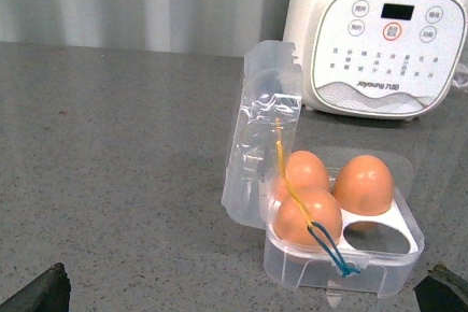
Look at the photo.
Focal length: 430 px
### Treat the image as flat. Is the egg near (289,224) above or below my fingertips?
Above

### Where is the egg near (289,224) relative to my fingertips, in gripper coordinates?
Right: 4.6 cm / down: 8.7 cm / forward: 15.0 cm

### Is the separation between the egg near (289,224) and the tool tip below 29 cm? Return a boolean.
True

